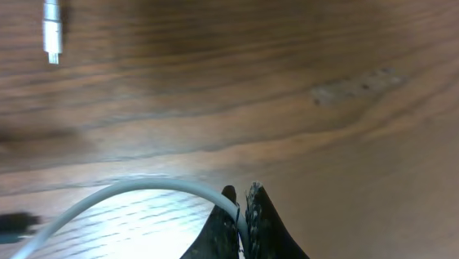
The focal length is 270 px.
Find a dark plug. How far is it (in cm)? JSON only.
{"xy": [2, 225], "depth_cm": 15.5}
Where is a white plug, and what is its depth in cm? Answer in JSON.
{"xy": [51, 31], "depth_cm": 14.9}
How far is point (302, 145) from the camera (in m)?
0.202
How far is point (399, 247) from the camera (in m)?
0.243
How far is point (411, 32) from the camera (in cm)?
21.7
